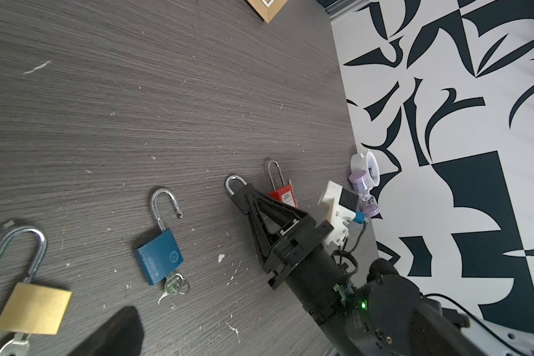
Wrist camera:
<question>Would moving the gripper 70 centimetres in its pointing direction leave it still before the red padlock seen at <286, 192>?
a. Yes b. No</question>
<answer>b</answer>
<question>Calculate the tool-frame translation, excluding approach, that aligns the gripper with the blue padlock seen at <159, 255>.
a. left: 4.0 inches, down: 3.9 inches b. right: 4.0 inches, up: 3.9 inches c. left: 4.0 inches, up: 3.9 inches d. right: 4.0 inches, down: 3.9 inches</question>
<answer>a</answer>
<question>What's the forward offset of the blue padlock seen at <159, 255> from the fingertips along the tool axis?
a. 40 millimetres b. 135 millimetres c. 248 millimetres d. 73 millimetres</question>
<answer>b</answer>
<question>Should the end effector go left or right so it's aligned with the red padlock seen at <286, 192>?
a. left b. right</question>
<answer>b</answer>
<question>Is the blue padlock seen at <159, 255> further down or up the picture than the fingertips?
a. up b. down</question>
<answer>a</answer>
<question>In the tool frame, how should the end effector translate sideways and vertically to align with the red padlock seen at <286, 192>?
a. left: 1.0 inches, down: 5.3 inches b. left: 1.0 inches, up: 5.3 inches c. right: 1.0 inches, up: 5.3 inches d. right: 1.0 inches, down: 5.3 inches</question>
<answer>d</answer>
